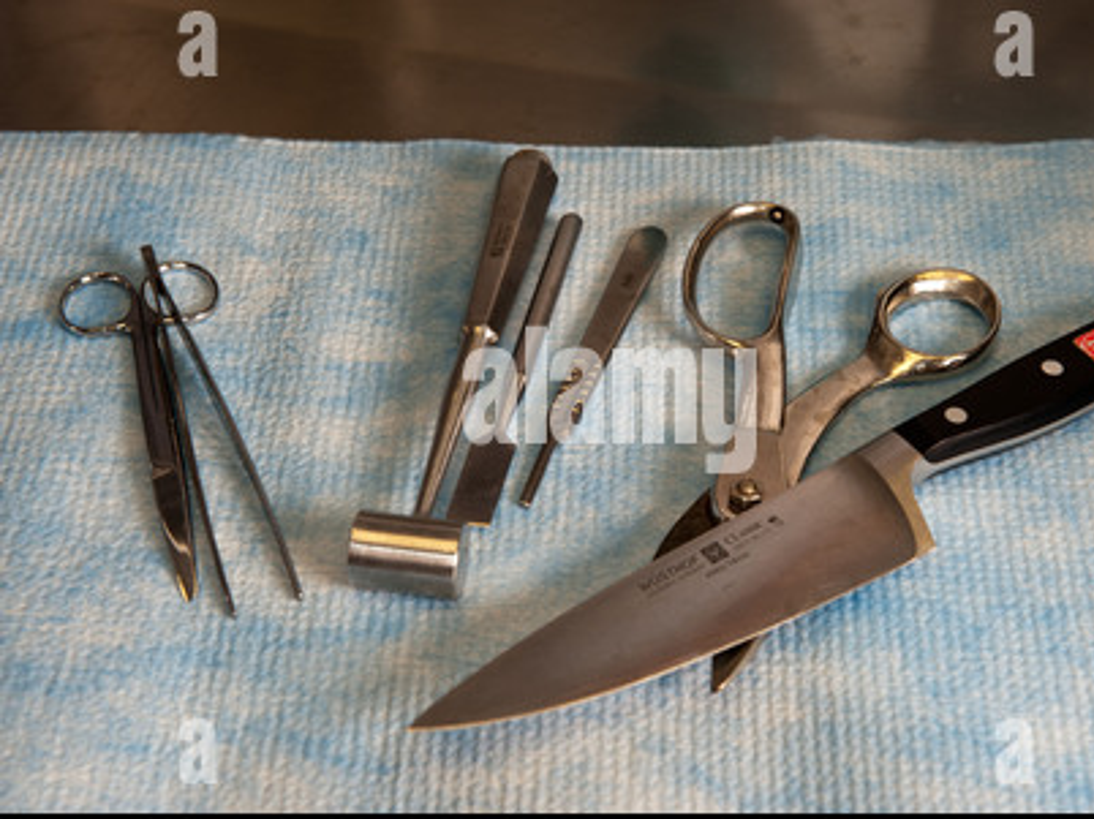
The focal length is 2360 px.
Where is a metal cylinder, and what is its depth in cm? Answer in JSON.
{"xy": [406, 553], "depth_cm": 83.1}
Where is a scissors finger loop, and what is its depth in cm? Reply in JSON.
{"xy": [785, 268], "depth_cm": 91.6}
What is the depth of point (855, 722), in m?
0.82
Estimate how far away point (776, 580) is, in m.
0.82
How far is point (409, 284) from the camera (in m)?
0.94
